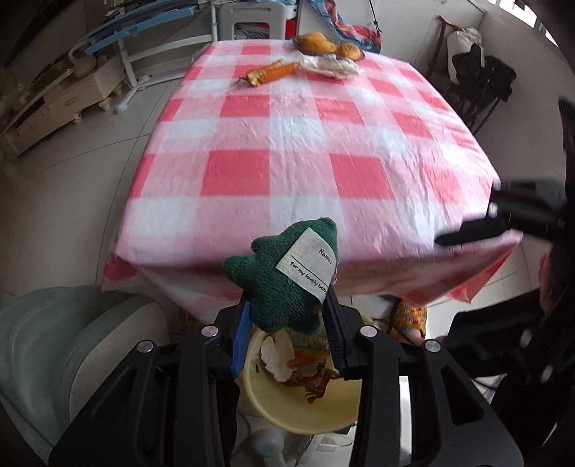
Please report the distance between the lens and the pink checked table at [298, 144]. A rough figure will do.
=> 204 millimetres
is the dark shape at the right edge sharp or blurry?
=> blurry, out of focus
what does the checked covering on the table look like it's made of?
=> cloth or thin fabric
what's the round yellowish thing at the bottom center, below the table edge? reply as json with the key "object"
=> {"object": "bowl"}
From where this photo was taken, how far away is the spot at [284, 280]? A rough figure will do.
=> 103 millimetres
